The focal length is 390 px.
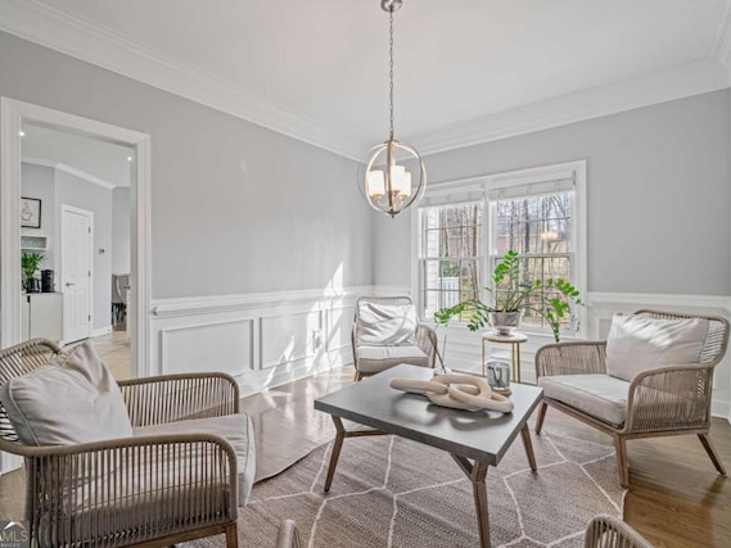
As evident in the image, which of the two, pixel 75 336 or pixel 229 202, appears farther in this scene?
pixel 75 336

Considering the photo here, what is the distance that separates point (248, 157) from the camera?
11.6 feet

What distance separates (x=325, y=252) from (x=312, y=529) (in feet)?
9.88

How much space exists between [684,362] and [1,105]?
414 centimetres

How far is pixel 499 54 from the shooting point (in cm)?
285

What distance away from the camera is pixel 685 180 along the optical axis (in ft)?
10.4

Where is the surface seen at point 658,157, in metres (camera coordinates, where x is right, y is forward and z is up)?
(2.43, 3.27, 0.97)

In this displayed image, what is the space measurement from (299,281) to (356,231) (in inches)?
44.5

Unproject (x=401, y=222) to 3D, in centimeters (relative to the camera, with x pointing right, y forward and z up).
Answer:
(44, 482, 64)

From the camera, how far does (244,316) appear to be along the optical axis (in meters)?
3.52

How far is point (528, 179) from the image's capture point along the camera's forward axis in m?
3.91

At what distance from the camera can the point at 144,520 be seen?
1.20 meters

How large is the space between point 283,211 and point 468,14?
229cm

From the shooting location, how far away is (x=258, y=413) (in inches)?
122

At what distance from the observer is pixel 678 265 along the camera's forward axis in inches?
126

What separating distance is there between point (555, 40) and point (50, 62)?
129 inches

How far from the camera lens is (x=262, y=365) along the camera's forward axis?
3668 millimetres

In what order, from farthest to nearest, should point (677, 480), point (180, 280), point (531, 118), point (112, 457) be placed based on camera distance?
1. point (531, 118)
2. point (180, 280)
3. point (677, 480)
4. point (112, 457)

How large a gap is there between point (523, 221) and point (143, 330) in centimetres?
359

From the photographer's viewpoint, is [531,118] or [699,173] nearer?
[699,173]

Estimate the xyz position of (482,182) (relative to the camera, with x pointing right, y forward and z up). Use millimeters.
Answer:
(1256, 4200, 982)

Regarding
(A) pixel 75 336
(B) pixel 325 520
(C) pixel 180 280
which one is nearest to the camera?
(B) pixel 325 520

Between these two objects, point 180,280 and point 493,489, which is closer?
point 493,489
